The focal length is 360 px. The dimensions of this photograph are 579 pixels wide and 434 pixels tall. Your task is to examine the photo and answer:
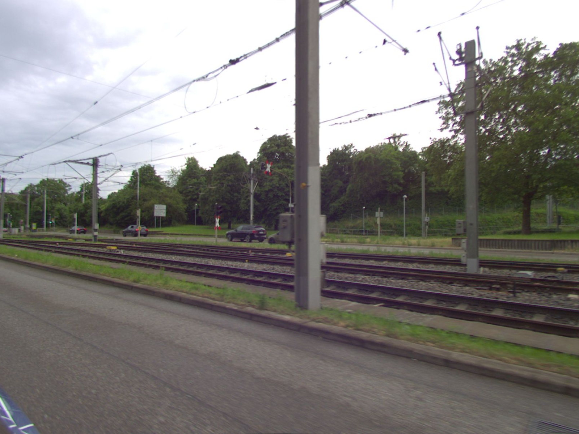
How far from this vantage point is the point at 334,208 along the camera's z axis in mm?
60410

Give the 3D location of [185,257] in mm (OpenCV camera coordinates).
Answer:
(-5378, 2049, 18572)

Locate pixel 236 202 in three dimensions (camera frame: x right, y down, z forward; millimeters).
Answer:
(-8025, -2105, 54974)

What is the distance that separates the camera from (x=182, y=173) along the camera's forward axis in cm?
7591

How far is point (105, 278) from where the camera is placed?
981cm

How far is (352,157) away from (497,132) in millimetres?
29689

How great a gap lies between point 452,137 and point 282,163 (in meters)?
27.9

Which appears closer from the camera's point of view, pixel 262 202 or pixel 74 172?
pixel 74 172

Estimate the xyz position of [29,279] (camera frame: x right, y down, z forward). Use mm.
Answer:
(-7914, 1844, 10856)

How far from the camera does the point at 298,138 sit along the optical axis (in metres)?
6.23

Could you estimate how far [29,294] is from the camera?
8.19 metres

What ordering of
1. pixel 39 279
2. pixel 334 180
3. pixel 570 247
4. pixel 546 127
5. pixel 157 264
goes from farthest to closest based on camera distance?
1. pixel 334 180
2. pixel 546 127
3. pixel 570 247
4. pixel 157 264
5. pixel 39 279

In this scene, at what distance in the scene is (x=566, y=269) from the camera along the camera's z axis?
11843 mm

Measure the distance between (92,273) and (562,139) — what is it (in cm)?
2825

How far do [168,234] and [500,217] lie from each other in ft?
173

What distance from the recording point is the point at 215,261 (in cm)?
1698

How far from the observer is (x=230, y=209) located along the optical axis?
55.4 meters

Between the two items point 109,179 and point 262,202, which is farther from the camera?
point 262,202

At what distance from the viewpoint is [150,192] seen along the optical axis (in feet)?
205

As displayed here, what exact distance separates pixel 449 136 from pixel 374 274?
26.7 m

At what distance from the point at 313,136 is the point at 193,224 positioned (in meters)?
67.7

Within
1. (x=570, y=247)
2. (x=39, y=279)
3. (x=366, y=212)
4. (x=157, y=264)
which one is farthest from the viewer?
(x=366, y=212)
